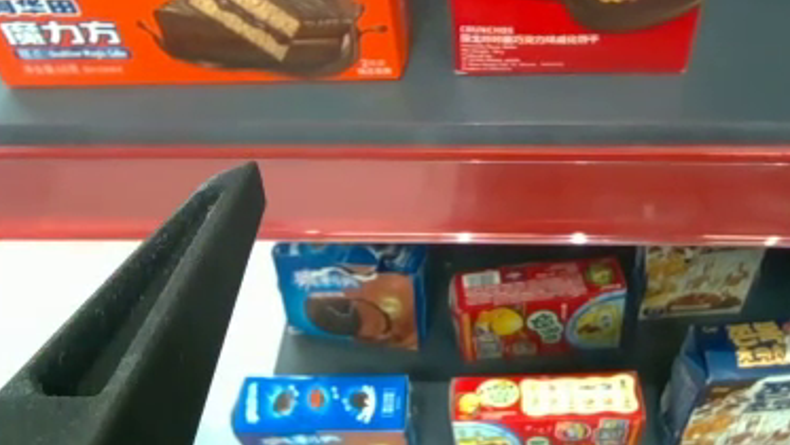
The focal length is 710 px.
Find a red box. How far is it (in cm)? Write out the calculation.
Position in the image: (530, 418)
Opposite edges: (454, 422), (642, 416)
Size in the image = √((642 − 454)² + (422 − 416)²) = 188 px
Real size ≈ 13.9 cm
Depth = focal length × real size / size in the image = 710 × 13.9 / 188 = 52.5 cm
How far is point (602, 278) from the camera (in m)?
0.60
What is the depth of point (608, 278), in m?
0.59
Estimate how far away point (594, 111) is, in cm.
27.2
